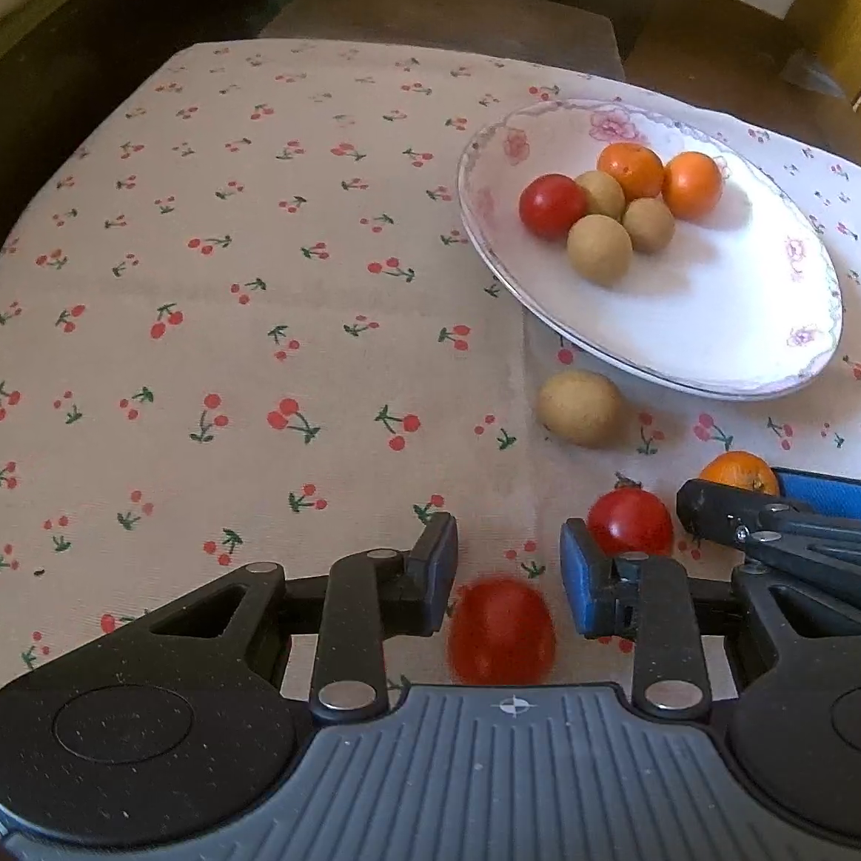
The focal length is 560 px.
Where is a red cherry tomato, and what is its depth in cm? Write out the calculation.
Position in the image: (550, 201)
Opposite edges: (528, 184), (571, 224)
Apparent size = √((571 − 528)² + (224 − 184)²) = 59 px
Actual size ≈ 2.4 cm
Depth = focal length × actual size ÷ apparent size = 560 × 2.4 ÷ 59 = 22.8 cm
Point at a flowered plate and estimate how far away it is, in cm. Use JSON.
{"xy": [731, 315], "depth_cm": 24.0}
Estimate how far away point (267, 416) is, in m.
0.176
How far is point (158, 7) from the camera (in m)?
0.278
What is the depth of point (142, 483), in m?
0.152
